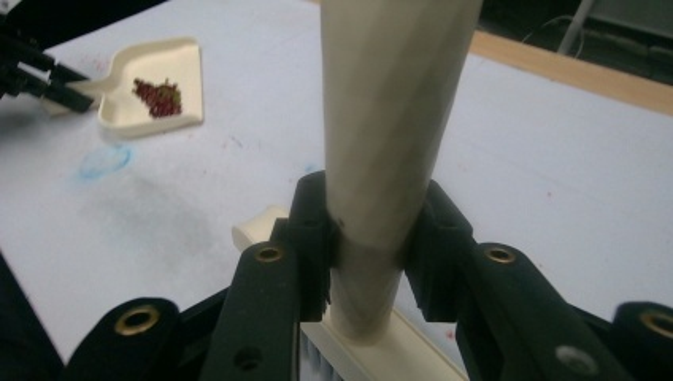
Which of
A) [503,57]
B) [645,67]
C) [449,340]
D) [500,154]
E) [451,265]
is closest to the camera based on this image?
[451,265]

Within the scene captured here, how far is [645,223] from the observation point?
0.27 metres

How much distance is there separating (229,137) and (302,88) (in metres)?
0.11

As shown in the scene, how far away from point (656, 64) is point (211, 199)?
6.745 ft

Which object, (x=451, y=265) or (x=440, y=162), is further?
(x=440, y=162)

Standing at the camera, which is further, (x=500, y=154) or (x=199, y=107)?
(x=199, y=107)

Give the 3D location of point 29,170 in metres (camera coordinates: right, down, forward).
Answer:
(-0.305, -0.019, 0.341)

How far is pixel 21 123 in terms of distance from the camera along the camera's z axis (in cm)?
39.0

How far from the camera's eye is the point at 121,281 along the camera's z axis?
25.9 centimetres

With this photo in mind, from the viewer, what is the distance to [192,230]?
28.5 cm

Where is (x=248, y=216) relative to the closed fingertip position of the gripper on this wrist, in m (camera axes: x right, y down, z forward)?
(-0.083, 0.016, 0.179)

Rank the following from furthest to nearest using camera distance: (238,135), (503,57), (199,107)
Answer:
1. (503,57)
2. (199,107)
3. (238,135)

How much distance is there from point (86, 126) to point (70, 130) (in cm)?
1.6

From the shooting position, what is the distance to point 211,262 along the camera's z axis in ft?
0.87

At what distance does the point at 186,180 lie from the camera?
12.65 inches

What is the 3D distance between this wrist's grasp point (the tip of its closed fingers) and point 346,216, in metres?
0.03

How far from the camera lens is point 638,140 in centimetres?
32.1

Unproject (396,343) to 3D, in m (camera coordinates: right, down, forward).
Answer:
(0.023, 0.058, 0.129)

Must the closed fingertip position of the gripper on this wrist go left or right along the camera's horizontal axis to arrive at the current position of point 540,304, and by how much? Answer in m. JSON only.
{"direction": "right", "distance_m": 0.025}

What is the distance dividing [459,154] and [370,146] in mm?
281

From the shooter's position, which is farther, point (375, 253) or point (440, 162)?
point (440, 162)

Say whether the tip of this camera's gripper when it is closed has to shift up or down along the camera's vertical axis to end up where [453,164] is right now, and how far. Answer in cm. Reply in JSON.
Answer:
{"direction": "up", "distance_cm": 3.0}

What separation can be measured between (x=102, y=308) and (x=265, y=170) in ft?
0.54

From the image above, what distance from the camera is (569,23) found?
145.7 centimetres

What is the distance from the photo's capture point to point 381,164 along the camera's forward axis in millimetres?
67

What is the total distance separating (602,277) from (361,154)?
261 mm

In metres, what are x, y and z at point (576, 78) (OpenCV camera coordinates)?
(0.294, -0.136, 0.417)
